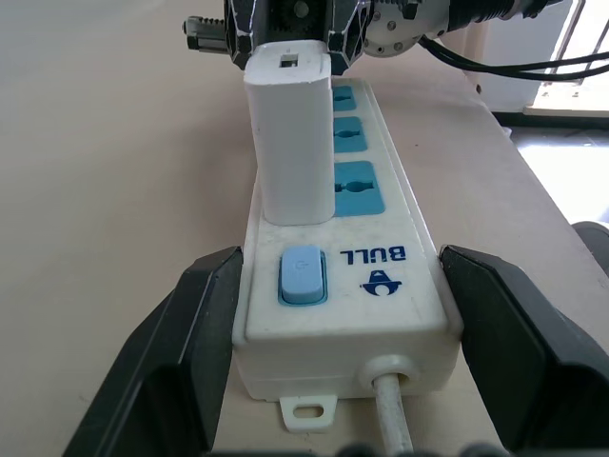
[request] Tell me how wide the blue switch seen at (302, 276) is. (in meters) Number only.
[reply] 0.012
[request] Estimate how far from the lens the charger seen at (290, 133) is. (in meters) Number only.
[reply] 0.102
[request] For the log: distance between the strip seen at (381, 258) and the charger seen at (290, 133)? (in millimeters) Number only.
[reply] 43
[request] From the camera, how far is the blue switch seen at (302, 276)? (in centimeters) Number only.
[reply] 10.0
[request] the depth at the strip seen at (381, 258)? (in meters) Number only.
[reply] 0.108
